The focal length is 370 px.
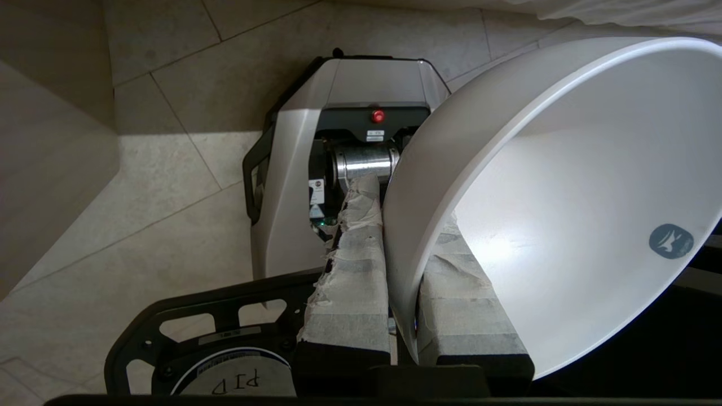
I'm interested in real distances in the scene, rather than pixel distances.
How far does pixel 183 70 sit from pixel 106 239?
1.562 ft

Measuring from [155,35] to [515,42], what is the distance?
101.6 cm

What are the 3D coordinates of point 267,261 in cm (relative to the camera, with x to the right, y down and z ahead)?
(-21.2, 12.1, 83.2)

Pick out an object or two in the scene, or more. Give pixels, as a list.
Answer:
- dish (563,214)

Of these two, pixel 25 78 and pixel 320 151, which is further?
pixel 320 151

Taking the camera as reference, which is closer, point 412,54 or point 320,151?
point 320,151

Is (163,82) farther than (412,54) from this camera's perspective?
No

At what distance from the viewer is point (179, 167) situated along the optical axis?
93.9 centimetres

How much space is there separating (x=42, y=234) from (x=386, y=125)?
62.4 centimetres

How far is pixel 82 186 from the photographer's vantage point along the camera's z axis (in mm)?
618

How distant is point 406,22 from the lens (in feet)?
3.32

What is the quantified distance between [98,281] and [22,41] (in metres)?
0.71

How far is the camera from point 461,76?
1119mm

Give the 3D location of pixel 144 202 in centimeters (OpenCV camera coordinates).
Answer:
(-55.7, -1.3, 93.7)

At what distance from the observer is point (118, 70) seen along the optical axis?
2.688 ft

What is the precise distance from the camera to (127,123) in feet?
2.83

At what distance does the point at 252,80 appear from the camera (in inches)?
36.59

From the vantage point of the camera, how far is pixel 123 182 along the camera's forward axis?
0.90 metres
